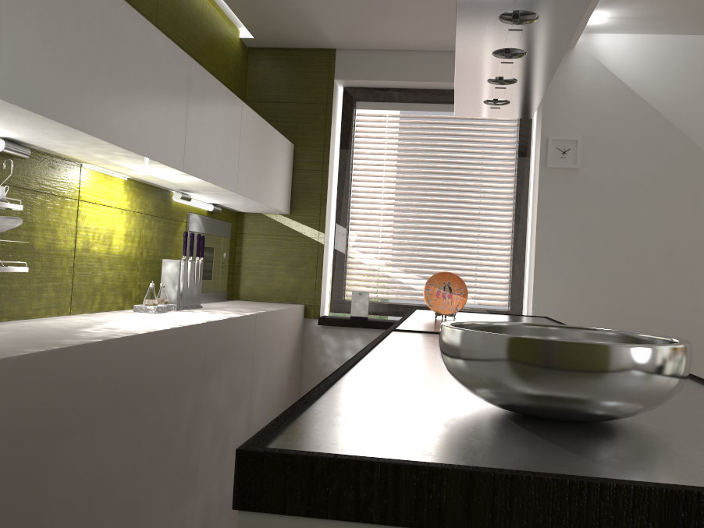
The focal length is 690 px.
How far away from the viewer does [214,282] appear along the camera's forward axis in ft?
12.9

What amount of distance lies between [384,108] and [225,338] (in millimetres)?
2178

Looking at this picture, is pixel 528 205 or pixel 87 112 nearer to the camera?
pixel 87 112

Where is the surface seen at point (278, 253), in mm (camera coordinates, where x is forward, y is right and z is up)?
(4277, -454, 63)

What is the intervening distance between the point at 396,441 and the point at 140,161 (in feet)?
6.24

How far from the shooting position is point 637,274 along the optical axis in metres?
3.87

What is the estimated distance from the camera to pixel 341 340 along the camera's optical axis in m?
4.21

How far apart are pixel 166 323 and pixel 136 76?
0.82m

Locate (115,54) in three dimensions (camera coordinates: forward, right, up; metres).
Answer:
(2.02, -0.69, 0.61)

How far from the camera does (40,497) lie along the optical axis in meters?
1.56

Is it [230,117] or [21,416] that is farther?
[230,117]

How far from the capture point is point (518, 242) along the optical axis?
422cm

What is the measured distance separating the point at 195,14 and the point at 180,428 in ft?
6.96

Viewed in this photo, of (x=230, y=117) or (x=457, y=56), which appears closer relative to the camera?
(x=457, y=56)

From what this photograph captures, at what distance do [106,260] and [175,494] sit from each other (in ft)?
3.11

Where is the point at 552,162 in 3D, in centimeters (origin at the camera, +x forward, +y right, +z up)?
(393, 115, 58)

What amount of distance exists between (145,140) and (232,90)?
1.94m

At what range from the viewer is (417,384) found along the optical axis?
1.07m

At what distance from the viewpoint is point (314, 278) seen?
424 centimetres

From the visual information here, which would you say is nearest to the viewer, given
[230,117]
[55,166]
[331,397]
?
[331,397]

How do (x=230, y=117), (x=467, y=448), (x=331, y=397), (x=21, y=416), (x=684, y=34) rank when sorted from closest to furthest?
(x=467, y=448)
(x=331, y=397)
(x=21, y=416)
(x=230, y=117)
(x=684, y=34)

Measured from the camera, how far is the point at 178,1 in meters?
3.24

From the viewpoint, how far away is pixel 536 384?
2.50ft
